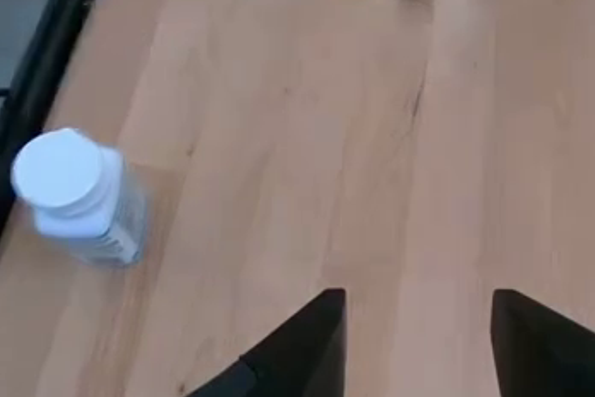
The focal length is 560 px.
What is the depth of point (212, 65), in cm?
37.9
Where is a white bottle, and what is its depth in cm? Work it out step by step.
Location: (74, 182)
Edge pixels: (36, 227), (131, 173)
Size in the image = sqrt((131 - 36)^2 + (227 - 173)^2) = 109 px
Physical size: about 5.2 cm
Depth = focal length * physical size / size in the image = 560 * 5.2 / 109 = 26.7 cm
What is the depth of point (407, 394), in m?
0.319
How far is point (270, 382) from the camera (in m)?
0.071
